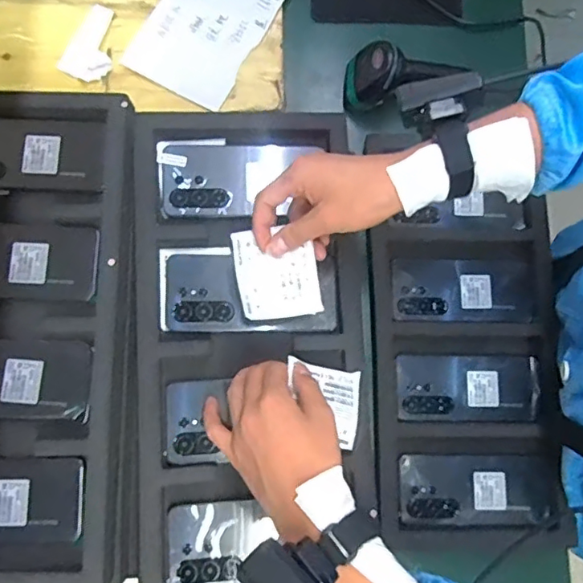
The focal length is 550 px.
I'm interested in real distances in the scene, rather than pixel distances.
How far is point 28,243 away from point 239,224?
0.701ft

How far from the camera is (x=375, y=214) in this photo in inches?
18.08

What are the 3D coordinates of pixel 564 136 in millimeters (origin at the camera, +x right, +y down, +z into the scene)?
(204, -117, 413)

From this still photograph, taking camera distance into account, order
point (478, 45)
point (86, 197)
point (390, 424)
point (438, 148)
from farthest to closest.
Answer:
point (478, 45) → point (390, 424) → point (86, 197) → point (438, 148)

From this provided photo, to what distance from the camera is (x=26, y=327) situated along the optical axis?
54.2cm

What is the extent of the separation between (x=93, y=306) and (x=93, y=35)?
15.81 inches

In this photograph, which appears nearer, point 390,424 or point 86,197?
point 86,197

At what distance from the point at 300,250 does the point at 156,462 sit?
24.0 cm

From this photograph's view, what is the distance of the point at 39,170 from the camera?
0.57 m

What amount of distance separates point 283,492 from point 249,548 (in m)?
0.12

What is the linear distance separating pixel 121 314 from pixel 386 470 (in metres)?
0.34

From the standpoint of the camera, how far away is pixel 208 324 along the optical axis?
540 mm

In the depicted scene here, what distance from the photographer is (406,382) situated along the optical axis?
64.6 centimetres

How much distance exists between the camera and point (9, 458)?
20.52 inches

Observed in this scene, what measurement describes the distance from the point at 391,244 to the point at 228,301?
0.23 meters

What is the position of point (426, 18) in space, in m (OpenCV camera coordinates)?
(0.182, -0.368, 0.743)

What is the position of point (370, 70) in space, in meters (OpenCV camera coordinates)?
(0.098, -0.273, 0.680)

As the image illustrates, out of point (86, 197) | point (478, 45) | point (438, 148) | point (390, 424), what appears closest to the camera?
point (438, 148)

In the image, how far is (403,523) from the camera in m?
0.62

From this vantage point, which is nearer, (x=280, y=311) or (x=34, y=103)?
(x=280, y=311)

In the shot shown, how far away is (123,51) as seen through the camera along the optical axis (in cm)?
72.1

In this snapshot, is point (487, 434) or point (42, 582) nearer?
point (42, 582)

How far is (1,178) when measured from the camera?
0.57m
